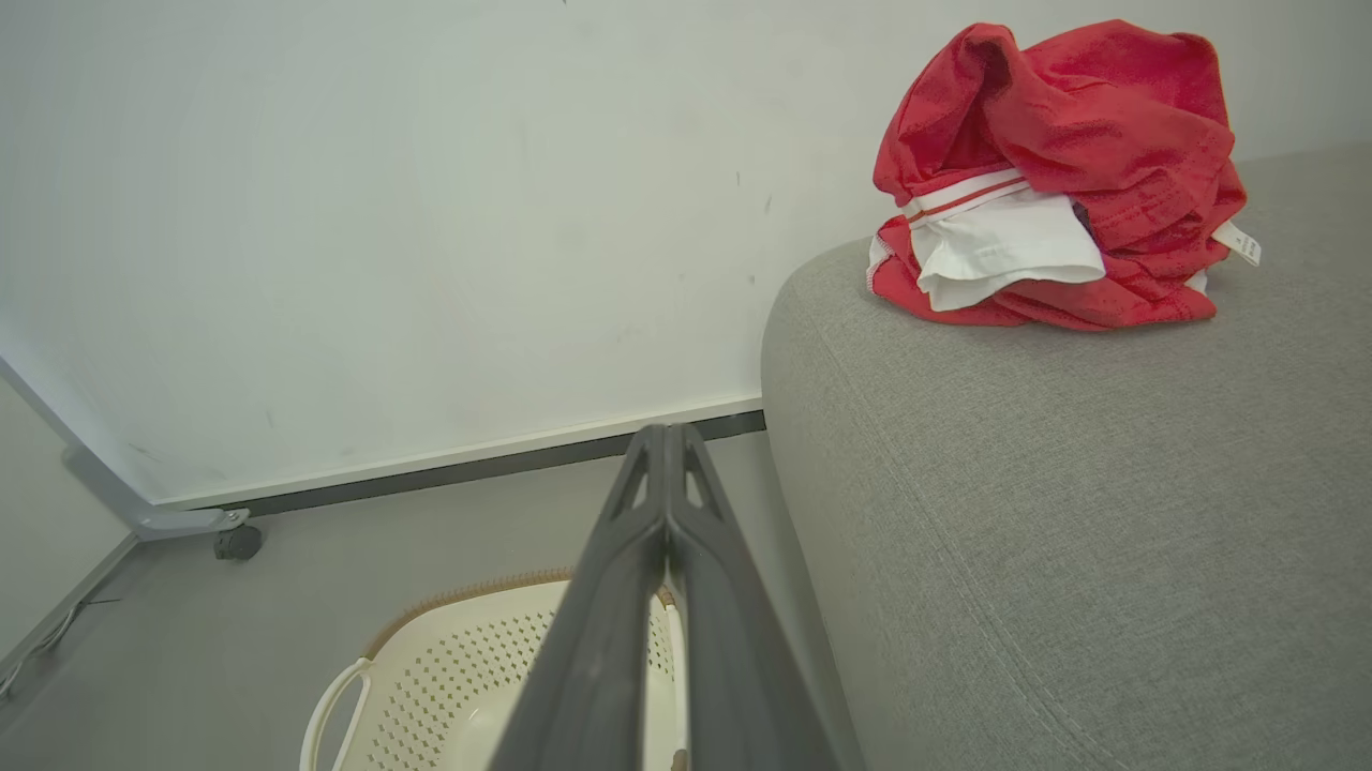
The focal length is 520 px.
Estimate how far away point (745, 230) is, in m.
0.649
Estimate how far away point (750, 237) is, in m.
0.654
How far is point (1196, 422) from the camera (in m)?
0.231
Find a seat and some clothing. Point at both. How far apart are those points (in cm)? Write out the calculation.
Seat: at (1072, 492), depth ≈ 23.1 cm
Clothing: at (1056, 170), depth ≈ 27.4 cm
Difference across the image ≈ 17.2 cm
Depth difference = 27.4 - 23.1 = 4.3 cm
Distance = sqrt(difference across the image^2 + depth difference^2) = sqrt(17.2^2 + 4.3^2) = 17.7 cm
